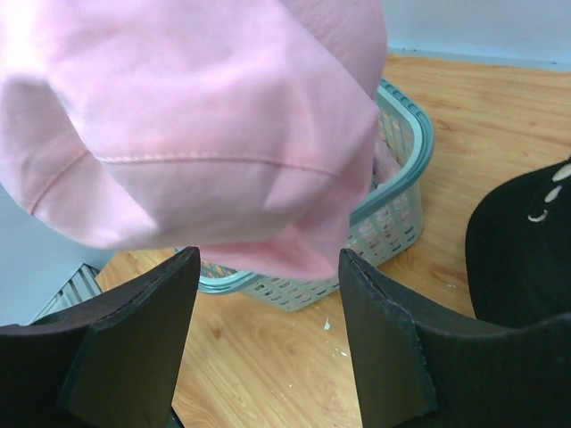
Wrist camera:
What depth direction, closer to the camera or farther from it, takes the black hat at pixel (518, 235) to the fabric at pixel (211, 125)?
closer

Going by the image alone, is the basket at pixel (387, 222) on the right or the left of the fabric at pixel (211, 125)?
right

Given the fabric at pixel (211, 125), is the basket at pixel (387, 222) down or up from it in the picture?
down

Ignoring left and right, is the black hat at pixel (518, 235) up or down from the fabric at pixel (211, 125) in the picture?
down

